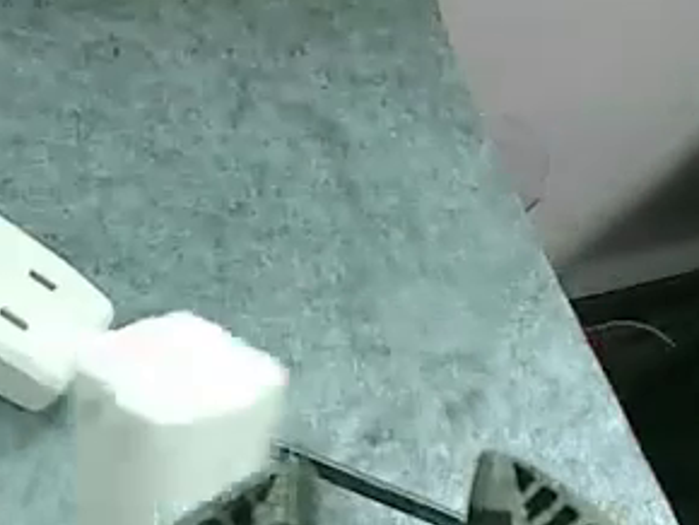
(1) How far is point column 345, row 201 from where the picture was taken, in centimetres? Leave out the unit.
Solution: 32.7
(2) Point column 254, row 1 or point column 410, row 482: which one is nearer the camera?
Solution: point column 410, row 482
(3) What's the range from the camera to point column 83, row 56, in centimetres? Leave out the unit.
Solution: 30.5
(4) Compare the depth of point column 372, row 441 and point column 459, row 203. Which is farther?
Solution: point column 459, row 203
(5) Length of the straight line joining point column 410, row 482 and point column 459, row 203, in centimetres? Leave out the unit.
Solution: 9.8
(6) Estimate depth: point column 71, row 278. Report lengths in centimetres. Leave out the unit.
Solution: 25.2
